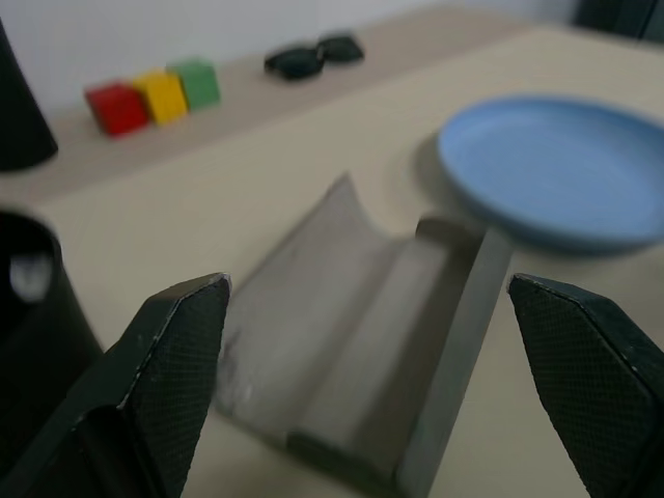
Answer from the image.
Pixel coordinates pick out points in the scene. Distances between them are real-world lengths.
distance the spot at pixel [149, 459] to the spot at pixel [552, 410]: 76 mm
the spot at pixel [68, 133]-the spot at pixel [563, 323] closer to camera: the spot at pixel [563, 323]
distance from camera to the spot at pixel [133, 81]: 414 mm
